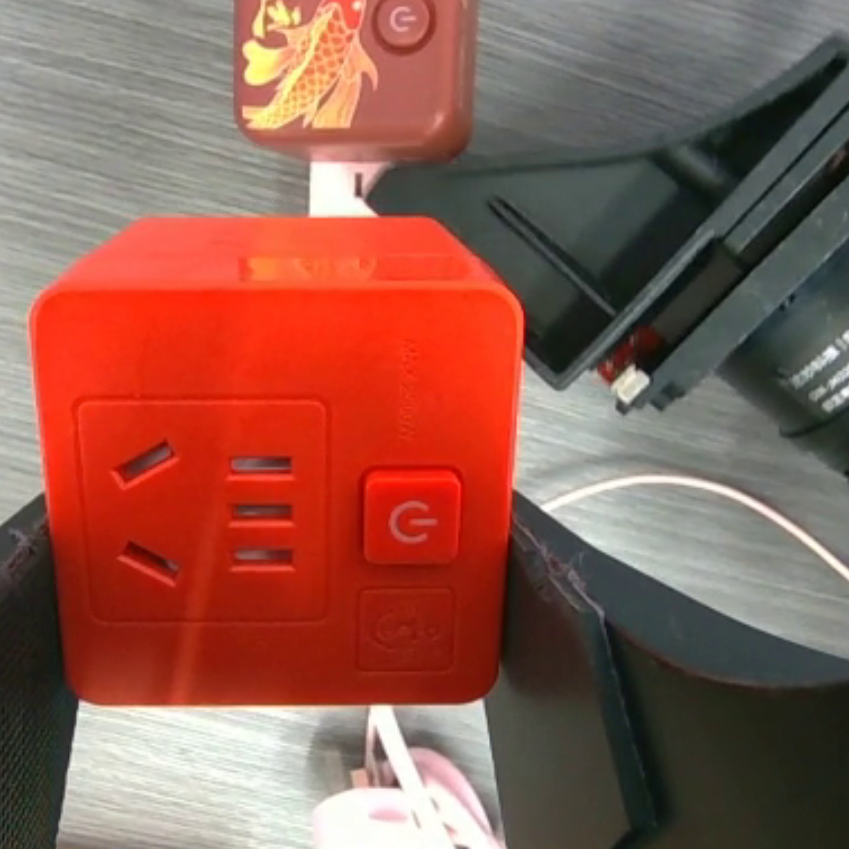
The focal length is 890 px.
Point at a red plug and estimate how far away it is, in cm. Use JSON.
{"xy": [277, 400], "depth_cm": 10.5}
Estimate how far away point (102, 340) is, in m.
0.102
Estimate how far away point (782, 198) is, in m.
0.198
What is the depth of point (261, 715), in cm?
33.3
